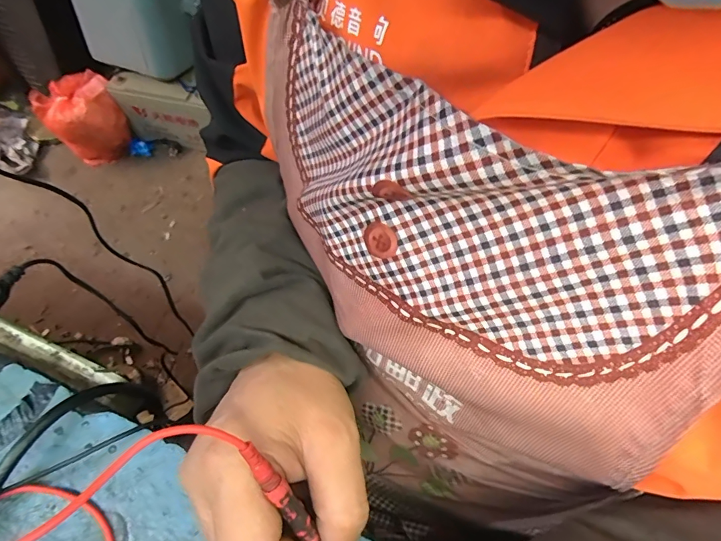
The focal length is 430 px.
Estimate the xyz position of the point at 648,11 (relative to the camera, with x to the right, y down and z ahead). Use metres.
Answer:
(0.079, -0.071, 0.120)

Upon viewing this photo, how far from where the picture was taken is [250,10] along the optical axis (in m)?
0.223

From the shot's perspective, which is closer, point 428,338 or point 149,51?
point 428,338

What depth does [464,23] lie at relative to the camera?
0.154 meters

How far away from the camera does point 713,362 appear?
0.441ft

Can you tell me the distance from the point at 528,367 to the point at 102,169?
63.31 inches

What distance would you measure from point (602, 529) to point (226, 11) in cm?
34.0

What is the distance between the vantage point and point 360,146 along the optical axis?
0.190 m

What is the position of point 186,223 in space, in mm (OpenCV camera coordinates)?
(-544, -147, 1346)

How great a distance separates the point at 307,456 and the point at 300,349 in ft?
0.179

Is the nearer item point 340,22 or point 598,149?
point 598,149

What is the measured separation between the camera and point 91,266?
127.7 centimetres

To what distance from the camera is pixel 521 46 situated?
14.5 cm

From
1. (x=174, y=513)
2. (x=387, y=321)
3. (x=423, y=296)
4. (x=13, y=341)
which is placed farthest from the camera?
(x=13, y=341)

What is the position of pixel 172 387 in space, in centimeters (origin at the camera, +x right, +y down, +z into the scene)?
(-46.6, 29.0, 105.6)

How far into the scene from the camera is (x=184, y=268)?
1.286 m

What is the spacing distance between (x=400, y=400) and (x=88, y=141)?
4.813 feet

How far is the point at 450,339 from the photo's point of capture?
0.190 m

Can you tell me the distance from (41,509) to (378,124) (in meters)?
0.283

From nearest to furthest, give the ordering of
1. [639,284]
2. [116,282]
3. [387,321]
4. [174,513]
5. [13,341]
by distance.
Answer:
[639,284], [387,321], [174,513], [13,341], [116,282]

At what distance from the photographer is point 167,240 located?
4.248 ft

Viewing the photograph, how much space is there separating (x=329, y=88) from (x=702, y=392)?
0.177 metres

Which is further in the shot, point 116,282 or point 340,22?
point 116,282
